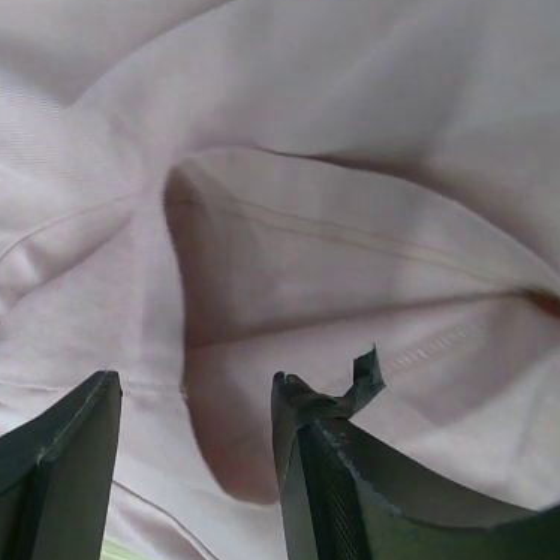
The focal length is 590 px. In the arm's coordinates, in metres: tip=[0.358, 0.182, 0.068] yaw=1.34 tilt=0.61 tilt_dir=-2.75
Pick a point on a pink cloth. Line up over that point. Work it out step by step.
Pink cloth: pixel (196, 174)
Where the gripper would land: (252, 315)
Offset right in the picture ≈ -0.018 m
Offset up in the picture ≈ 0.044 m
Picture right, in the arm's axes = (cos(yaw), sin(yaw)) = (cos(1.34), sin(1.34)) = (0.229, 0.973)
Picture up, in the arm's axes = (-sin(yaw), cos(yaw)) = (-0.973, 0.229)
Move = offset right × picture right + offset up × picture up = -0.018 × (0.229, 0.973) + 0.044 × (-0.973, 0.229) = (-0.047, -0.007) m
Target = tip + move = (0.358, 0.182) + (-0.047, -0.007) = (0.311, 0.175) m
Length of the move = √((-0.047)² + (-0.007)²) = 0.048 m
Lined up before the move (within 0.02 m)? 0.048 ≥ 0.02, so no
